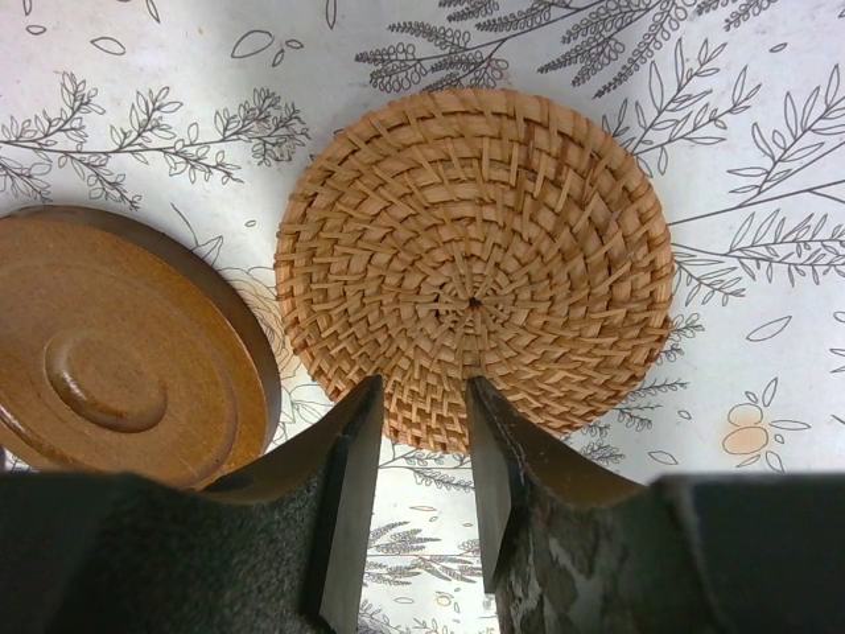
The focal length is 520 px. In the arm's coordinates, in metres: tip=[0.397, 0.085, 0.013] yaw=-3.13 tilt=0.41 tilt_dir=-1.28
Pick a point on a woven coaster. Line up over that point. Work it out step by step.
Woven coaster: pixel (473, 231)
Spot straight below the gripper: (425, 382)
Offset right in the image ≈ 0.013 m
Offset up in the image ≈ 0.046 m
Image right, in the arm's axes = (cos(yaw), sin(yaw)) = (cos(-3.13), sin(-3.13)) = (-1.000, -0.012)
Image up, in the arm's axes = (-sin(yaw), cos(yaw)) = (0.012, -1.000)
Move = offset right · image right + offset up · image up = 0.013 · (-1.000, -0.012) + 0.046 · (0.012, -1.000) = (-0.012, -0.046) m
New position = tip + move = (0.397, 0.085) + (-0.012, -0.046) = (0.385, 0.039) m
Distance to move = √((-0.012)² + (-0.046)²) = 0.048 m
Lined up before moving (within 0.02 m)? 0.048 ≥ 0.02, so no
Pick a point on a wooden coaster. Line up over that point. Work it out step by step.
Wooden coaster: pixel (139, 363)
Spot straight below the gripper: (425, 382)
Offset right in the image ≈ -0.090 m
Offset up in the image ≈ 0.001 m
Image right, in the arm's axes = (cos(yaw), sin(yaw)) = (cos(-3.13), sin(-3.13)) = (-1.000, -0.012)
Image up, in the arm's axes = (-sin(yaw), cos(yaw)) = (0.012, -1.000)
Move = offset right · image right + offset up · image up = -0.090 · (-1.000, -0.012) + 0.001 · (0.012, -1.000) = (0.090, 0.000) m
New position = tip + move = (0.397, 0.085) + (0.090, 0.000) = (0.487, 0.085) m
Distance to move = √(0.090² + 0.000²) = 0.090 m
Lined up before moving (within 0.02 m)? 0.090 ≥ 0.02, so no
